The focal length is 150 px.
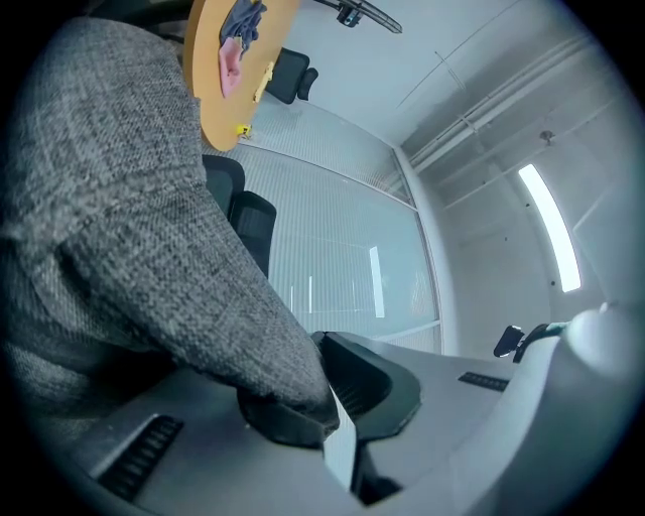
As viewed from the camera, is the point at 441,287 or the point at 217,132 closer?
the point at 217,132

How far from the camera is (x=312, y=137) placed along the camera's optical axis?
1.031 metres

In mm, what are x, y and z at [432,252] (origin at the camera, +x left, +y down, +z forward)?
(-1042, -39, 1271)

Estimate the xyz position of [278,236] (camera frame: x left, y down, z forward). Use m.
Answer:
(0.212, -0.095, 0.699)

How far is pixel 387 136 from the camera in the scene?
169.3cm

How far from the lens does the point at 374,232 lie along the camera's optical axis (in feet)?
3.293

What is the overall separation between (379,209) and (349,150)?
2.036 ft

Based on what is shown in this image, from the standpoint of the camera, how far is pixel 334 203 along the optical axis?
0.913m

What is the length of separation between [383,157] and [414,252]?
1122 millimetres

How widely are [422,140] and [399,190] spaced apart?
139.8cm

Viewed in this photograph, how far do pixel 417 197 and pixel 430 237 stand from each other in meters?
0.508

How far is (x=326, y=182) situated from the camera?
3.064 ft

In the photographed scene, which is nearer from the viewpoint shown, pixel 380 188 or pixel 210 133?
pixel 210 133

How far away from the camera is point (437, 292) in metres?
1.127

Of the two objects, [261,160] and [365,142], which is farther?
[365,142]

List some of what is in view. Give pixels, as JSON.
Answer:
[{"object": "grey bag", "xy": [132, 233]}]

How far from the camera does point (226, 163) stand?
1.192 ft

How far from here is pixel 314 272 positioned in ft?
2.393
